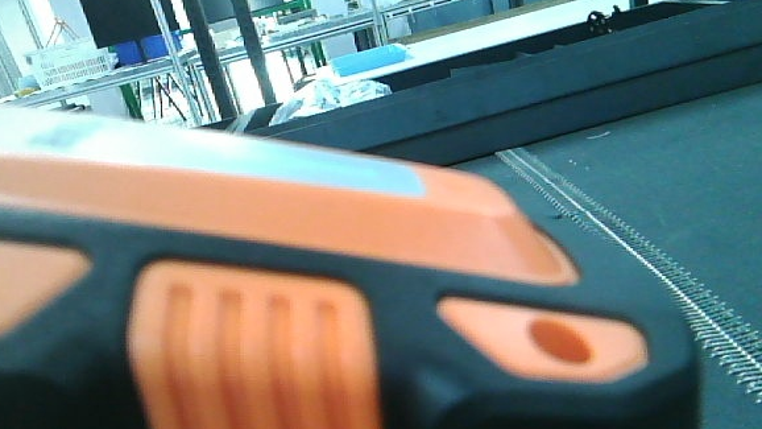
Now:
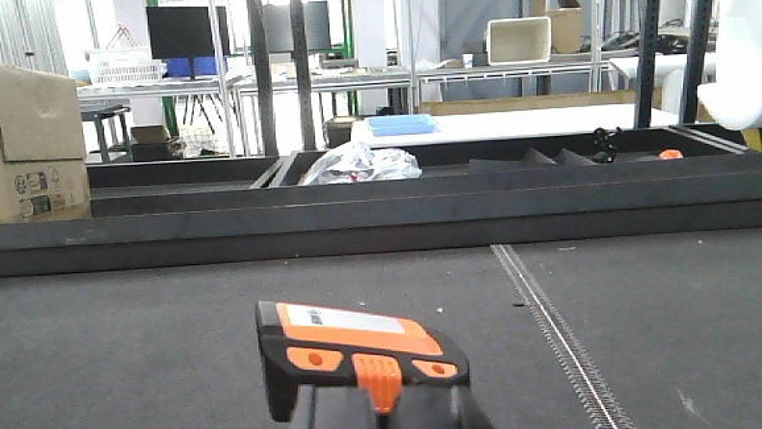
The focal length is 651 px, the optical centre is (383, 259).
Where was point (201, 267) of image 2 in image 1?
hidden
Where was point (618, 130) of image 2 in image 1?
[616, 9]
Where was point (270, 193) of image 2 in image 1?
hidden
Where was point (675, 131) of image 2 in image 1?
[679, 0]
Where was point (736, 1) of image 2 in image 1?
out of view
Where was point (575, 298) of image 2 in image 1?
[633, 193]
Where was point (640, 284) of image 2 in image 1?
[719, 157]
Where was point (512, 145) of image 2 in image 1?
[497, 53]
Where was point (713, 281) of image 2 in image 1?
out of view
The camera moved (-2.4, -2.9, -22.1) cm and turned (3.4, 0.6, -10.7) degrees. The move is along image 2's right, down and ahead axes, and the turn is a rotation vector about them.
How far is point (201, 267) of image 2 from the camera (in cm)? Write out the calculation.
Match in image 1: hidden, so can't triangulate
Estimated depth ≈ 91.0 cm
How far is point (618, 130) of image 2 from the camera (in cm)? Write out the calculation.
Match in image 1: (616, 9)
Lens distortion: small
Without the rotation = (616, 9) rotated by (-3.4, -0.6, 10.7) degrees = (642, 99)
Shift in y = 99 − 130 = -31 px
Pixels from centre = 99 − 259 = -160 px
Depth = (focal length × move down − pixels from centre × move ahead) / shift = (651 × (-2.9) − (-160) × (-22.1)) / (-31) = (-1887.9 − 3536) / (-31) = -5423.9 / (-31) = 175.0 cm
